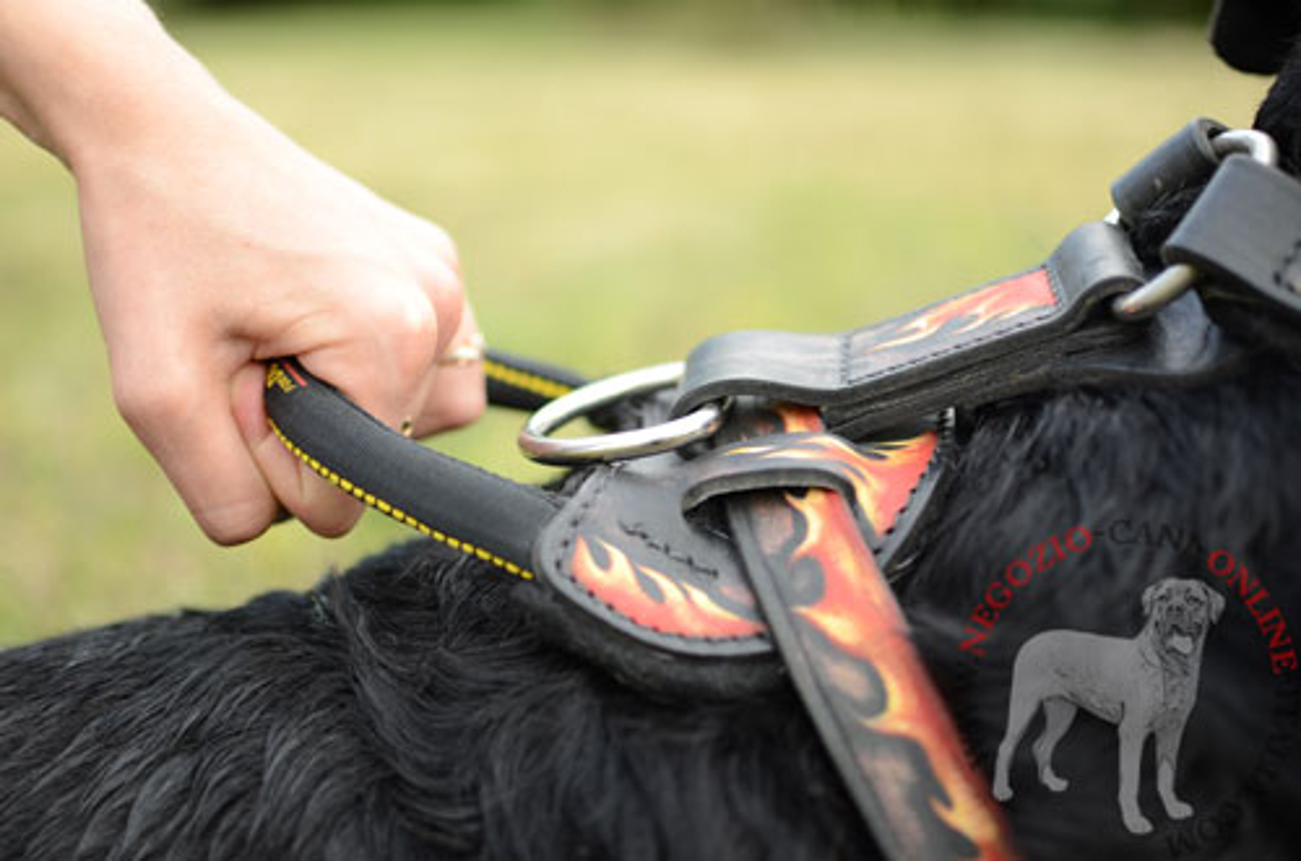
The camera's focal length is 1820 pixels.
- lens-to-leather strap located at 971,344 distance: 423 mm
